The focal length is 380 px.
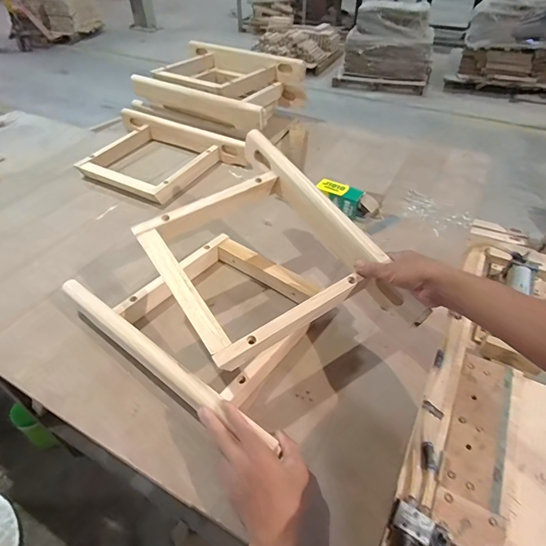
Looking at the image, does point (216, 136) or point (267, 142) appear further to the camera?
point (216, 136)

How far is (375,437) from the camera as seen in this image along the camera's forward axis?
0.560 meters

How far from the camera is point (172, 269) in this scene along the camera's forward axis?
586 mm

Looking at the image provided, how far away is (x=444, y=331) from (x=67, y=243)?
2.793 feet

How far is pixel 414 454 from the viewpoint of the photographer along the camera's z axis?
2.013 feet

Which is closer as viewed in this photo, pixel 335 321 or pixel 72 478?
pixel 335 321

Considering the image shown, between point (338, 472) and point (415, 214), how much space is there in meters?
0.674

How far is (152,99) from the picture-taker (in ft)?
4.055

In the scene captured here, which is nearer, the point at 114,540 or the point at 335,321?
the point at 335,321

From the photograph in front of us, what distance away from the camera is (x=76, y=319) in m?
0.726

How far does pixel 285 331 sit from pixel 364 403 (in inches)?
7.09

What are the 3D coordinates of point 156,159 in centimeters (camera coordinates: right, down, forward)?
(-35.3, -34.3, 113.9)

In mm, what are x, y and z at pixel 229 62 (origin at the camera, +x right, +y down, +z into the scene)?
(-155, -748, 1334)

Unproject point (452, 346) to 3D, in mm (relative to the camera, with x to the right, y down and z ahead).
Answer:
(363, 148, 761)

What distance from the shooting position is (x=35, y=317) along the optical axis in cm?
72.2

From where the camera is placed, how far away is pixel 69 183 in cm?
105.3

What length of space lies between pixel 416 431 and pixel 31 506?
140.3 cm

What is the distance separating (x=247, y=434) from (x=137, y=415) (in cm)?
21.3

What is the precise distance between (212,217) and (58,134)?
1.292 metres

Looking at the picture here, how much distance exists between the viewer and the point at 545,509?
61.9cm

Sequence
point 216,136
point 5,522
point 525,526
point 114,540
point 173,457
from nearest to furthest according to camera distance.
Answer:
point 173,457, point 525,526, point 5,522, point 216,136, point 114,540

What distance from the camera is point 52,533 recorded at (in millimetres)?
1258

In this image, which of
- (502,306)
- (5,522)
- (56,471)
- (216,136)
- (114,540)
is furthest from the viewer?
(56,471)
